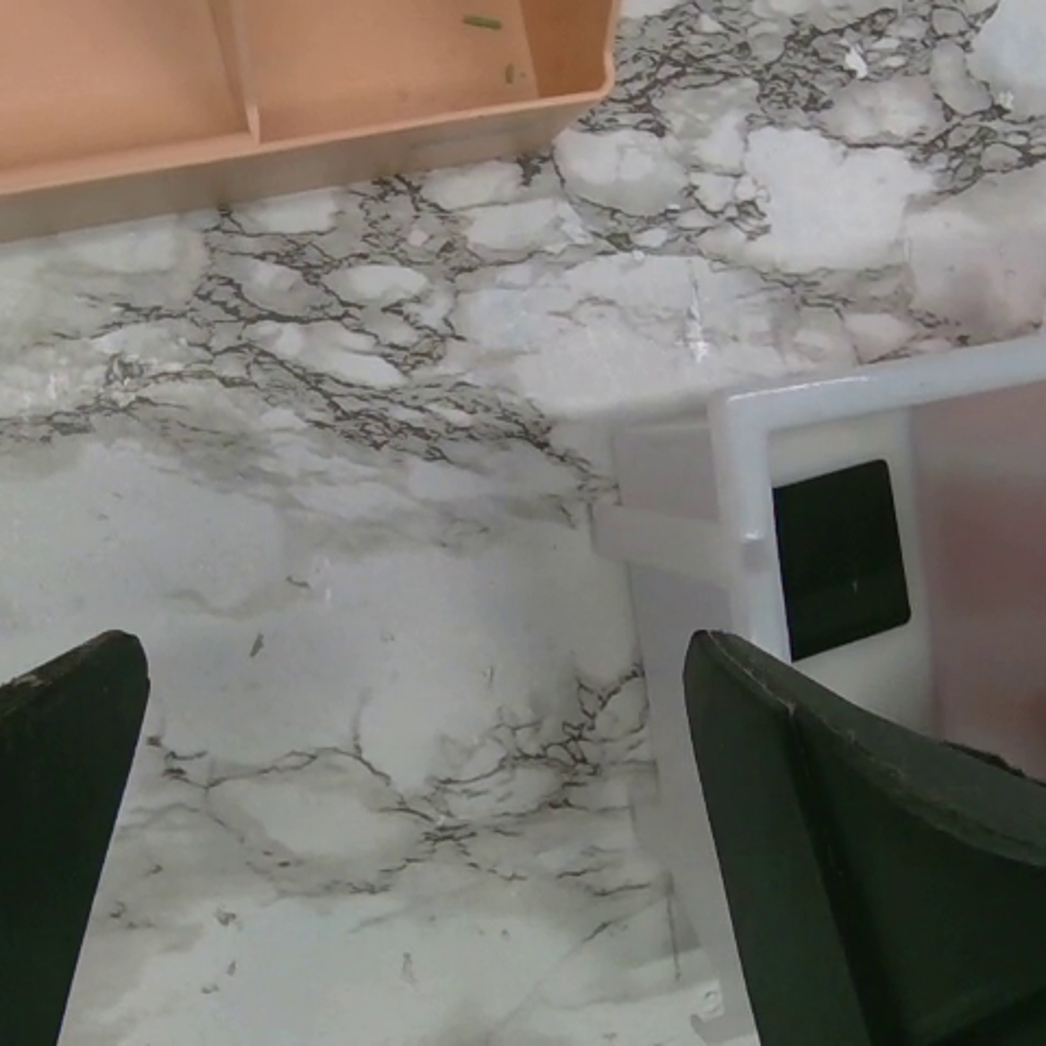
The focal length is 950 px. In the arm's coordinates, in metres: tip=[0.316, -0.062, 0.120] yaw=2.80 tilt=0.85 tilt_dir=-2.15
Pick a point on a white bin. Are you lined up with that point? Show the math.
White bin: at (1029, 665)
Going straight down, the gripper lands at: (332, 585)
Offset right in the image ~ 0.193 m
Offset up in the image ~ -0.026 m
Image right, in the arm's axes = (cos(yaw), sin(yaw)) = (cos(2.80), sin(2.80)) = (-0.942, 0.335)
Image up, in the arm's axes = (-sin(yaw), cos(yaw)) = (-0.335, -0.942)
Move = offset right * image right + offset up * image up = 0.193 * (-0.942, 0.335) + (-0.026) * (-0.335, -0.942) = (-0.173, 0.089) m
Goal = tip + move = (0.316, -0.062) + (-0.173, 0.089) = (0.143, 0.027) m
Length of the move = sqrt((-0.173)**2 + 0.089**2) = 0.195 m
Lined up (within 0.02 m)? 0.195 >= 0.02, so no
